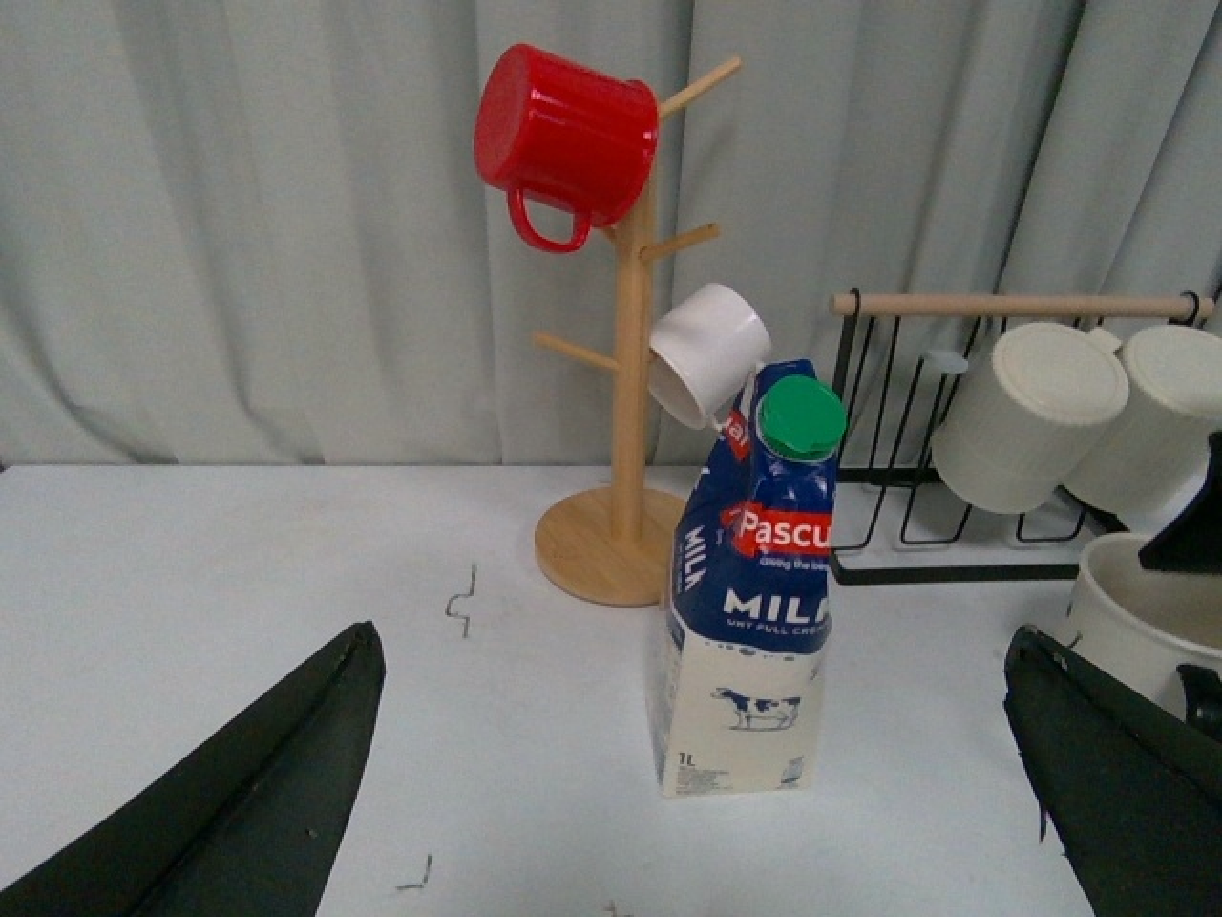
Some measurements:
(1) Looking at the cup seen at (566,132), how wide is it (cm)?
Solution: 8.8 cm
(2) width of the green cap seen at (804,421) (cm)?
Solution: 3.1 cm
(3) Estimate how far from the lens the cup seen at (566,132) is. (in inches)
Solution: 13.8 in
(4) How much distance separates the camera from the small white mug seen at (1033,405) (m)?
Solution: 0.414 m
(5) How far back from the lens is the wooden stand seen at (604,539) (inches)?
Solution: 20.7 in
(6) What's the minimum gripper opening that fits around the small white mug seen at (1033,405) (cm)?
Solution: 7.7 cm
